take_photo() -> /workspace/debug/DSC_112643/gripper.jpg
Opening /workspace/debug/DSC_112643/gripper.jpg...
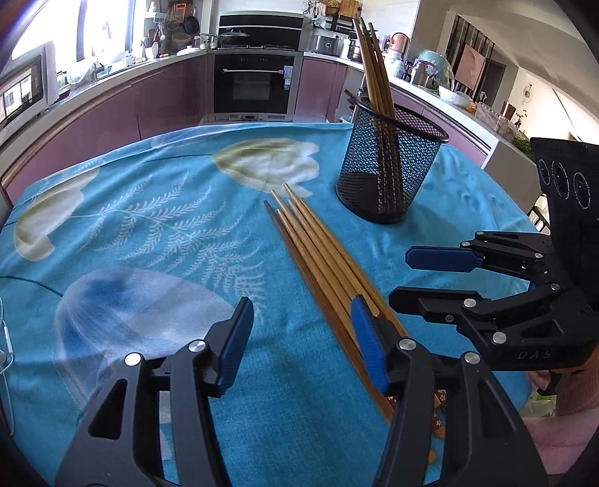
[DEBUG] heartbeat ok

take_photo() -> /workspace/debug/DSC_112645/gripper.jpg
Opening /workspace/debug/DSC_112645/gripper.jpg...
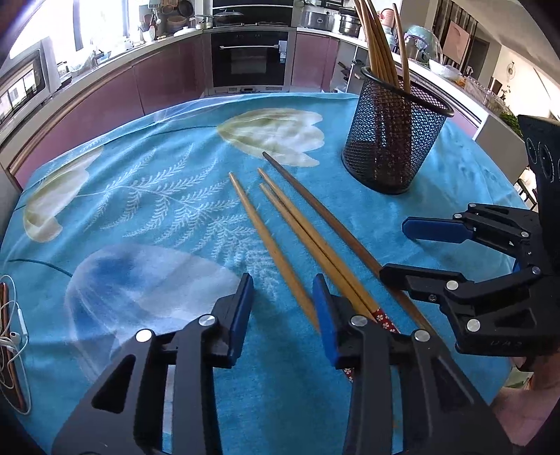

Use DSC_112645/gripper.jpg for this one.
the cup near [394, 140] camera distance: 5.9 inches.
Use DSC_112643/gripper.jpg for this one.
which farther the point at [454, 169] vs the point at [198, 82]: The point at [198, 82].
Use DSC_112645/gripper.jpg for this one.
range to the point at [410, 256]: 5.9 inches.
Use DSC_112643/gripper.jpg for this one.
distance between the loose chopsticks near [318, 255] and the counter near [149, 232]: 5.5 inches.
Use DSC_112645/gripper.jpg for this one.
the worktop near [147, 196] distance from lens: 6.3 inches.
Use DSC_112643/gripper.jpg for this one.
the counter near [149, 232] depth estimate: 6.3 inches.
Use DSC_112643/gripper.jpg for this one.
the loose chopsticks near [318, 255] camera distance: 6.8 inches.
